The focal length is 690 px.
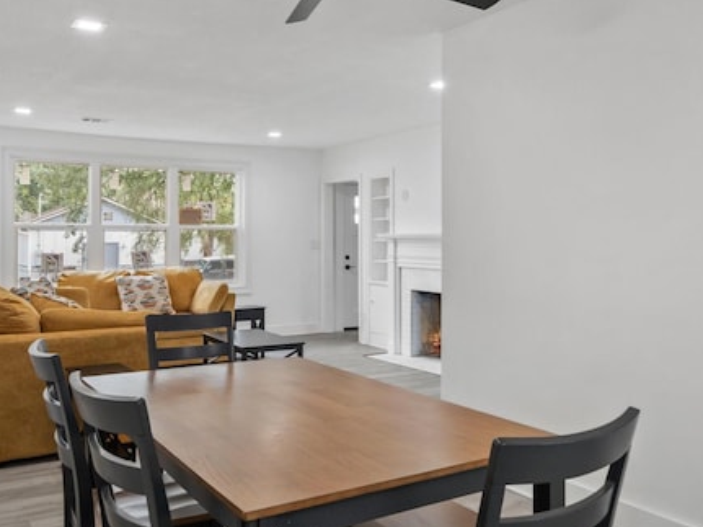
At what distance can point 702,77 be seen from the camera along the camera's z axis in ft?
8.65

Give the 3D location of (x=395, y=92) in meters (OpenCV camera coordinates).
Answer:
(0.36, -1.39, 5.53)

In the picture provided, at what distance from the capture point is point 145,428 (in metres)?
1.35

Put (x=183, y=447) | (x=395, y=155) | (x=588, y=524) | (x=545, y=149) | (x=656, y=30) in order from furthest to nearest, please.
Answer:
1. (x=395, y=155)
2. (x=545, y=149)
3. (x=656, y=30)
4. (x=183, y=447)
5. (x=588, y=524)

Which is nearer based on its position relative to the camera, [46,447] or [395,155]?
[46,447]

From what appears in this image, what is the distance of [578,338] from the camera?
315 cm

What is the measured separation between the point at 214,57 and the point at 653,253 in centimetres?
301

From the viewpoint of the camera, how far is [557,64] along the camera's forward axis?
3.23 meters

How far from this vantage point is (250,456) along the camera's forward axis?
154 cm

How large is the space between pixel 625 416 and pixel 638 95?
2.02m

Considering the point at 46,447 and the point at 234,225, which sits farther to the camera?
the point at 234,225

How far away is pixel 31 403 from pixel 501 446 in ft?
11.8

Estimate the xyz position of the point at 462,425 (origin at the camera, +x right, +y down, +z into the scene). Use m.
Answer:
(0.29, 0.42, 1.83)

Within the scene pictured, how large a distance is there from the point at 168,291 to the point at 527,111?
4871mm

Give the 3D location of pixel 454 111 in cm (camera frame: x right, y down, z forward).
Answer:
(57, -85, 381)

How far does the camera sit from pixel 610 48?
9.79 feet

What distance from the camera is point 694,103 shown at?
2665 mm

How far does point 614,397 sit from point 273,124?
4.94 meters

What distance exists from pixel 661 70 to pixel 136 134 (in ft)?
20.4

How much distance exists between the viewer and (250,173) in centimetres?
878

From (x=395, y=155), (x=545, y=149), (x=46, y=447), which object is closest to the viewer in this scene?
(x=545, y=149)

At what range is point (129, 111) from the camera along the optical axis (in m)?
6.37
